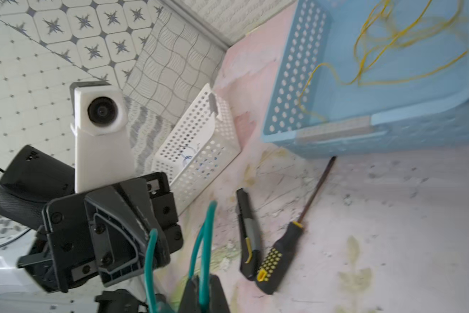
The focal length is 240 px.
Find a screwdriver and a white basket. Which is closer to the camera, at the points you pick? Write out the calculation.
Screwdriver: pixel (273, 270), depth ≈ 29.9 cm
White basket: pixel (197, 156), depth ≈ 50.3 cm
Comparison: 29.9 < 50.3
Closer: screwdriver
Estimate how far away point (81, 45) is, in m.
0.683
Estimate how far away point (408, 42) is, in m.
0.285
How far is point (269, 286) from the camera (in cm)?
29.9
